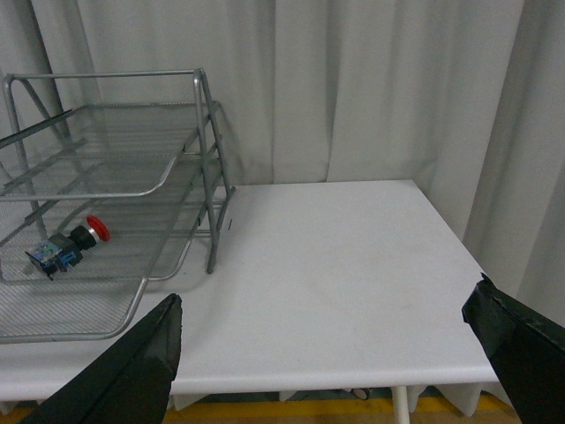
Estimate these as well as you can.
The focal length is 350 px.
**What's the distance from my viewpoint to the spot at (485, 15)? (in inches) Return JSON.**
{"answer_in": 23}

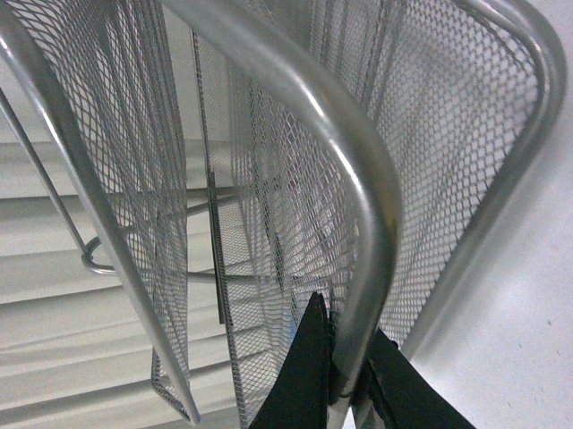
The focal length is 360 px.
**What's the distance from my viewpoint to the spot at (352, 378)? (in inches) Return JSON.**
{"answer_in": 3}

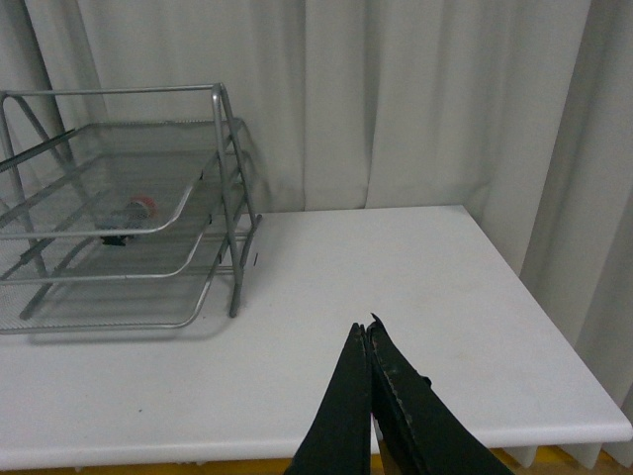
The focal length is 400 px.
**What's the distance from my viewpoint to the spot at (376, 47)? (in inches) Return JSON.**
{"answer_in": 24}

